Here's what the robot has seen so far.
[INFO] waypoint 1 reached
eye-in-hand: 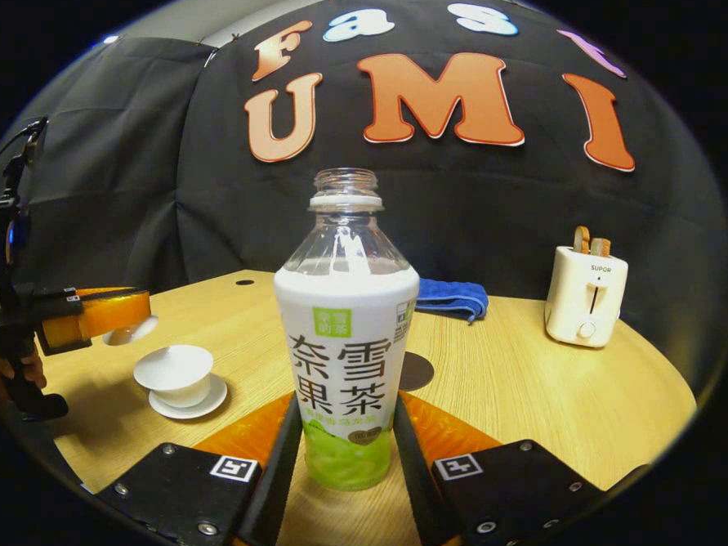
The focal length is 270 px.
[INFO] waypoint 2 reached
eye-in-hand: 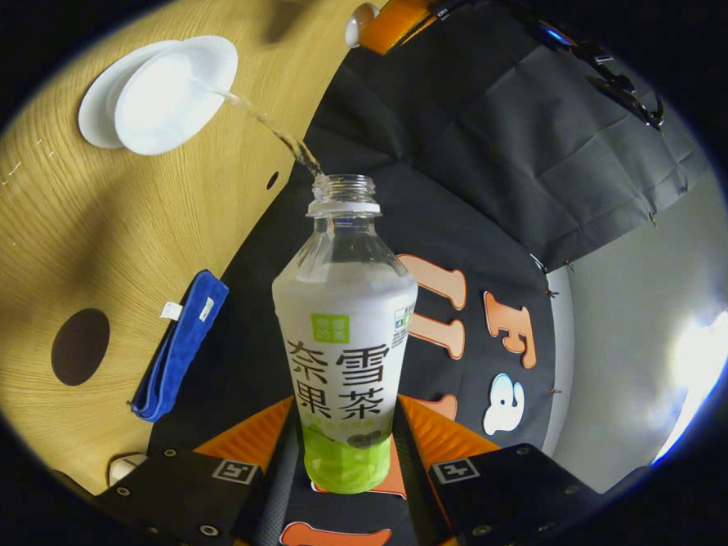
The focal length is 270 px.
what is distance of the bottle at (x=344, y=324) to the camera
Estimated at 8.2 cm.
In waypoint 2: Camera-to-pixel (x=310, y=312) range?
Maybe 8.2 cm.
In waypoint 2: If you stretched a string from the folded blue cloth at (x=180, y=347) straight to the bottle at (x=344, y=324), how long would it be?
Looks like 43.3 cm.
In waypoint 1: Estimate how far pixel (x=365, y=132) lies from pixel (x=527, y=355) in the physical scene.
55.3 cm or so.
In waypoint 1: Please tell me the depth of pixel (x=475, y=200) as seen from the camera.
Looks like 45.7 cm.
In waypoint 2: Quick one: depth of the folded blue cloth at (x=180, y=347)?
Looks like 35.6 cm.
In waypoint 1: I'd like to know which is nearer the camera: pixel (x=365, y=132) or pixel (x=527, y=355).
Pixel (x=527, y=355).
